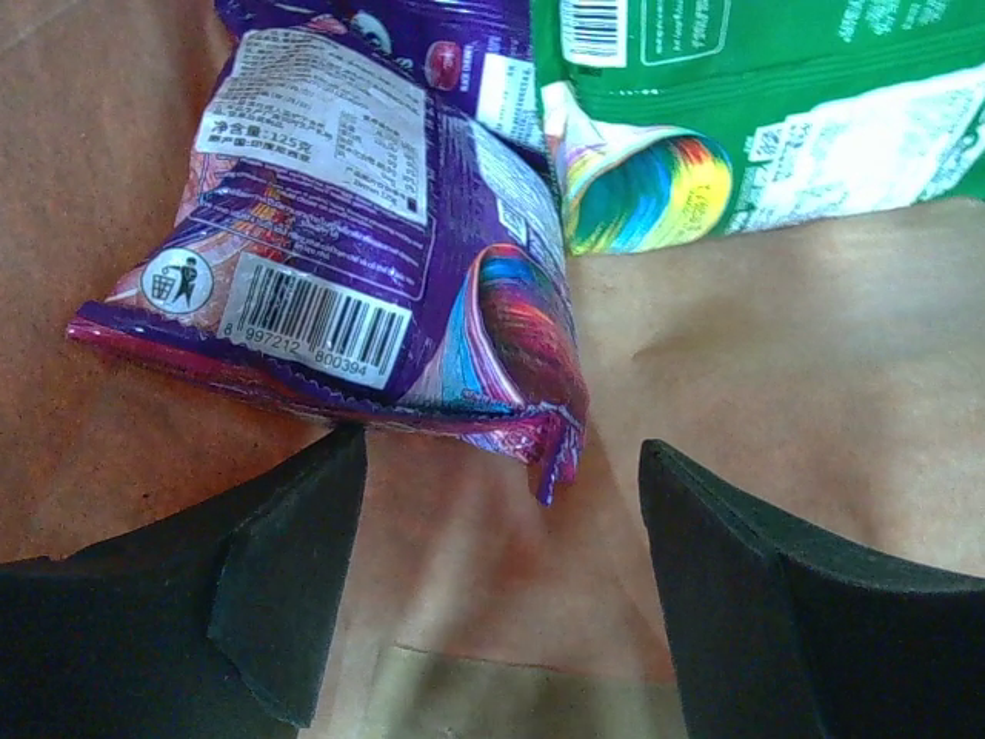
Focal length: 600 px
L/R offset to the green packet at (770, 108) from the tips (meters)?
0.076 m right
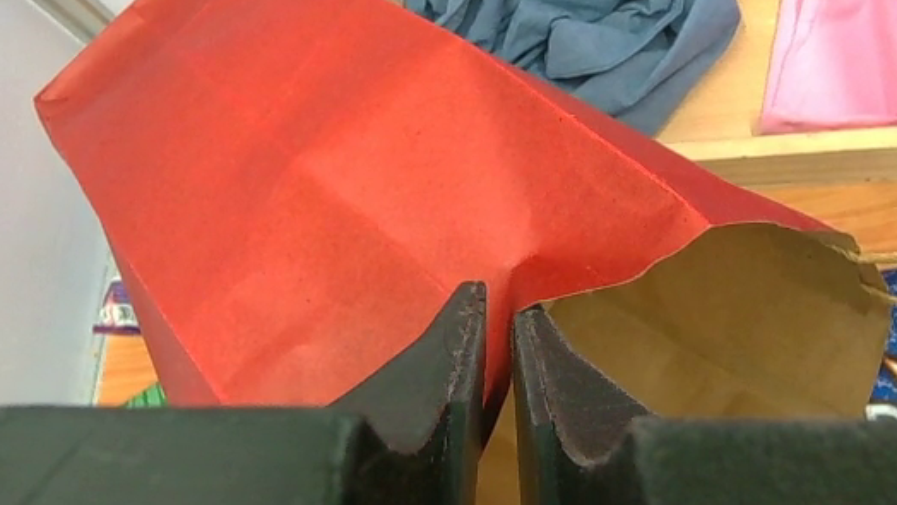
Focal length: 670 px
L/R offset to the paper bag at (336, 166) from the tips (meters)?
0.050 m left
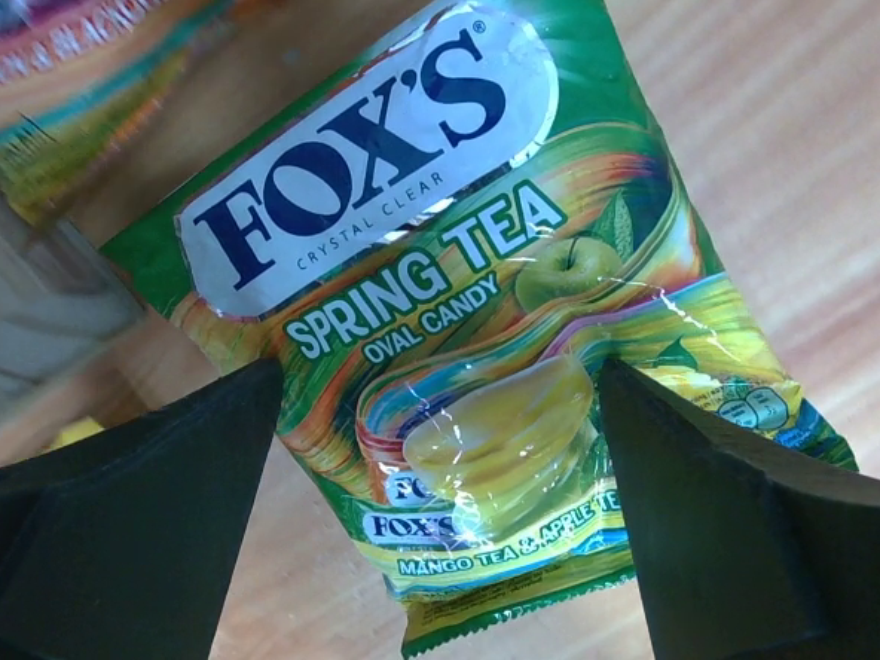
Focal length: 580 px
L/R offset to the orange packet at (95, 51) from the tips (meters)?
0.069 m left
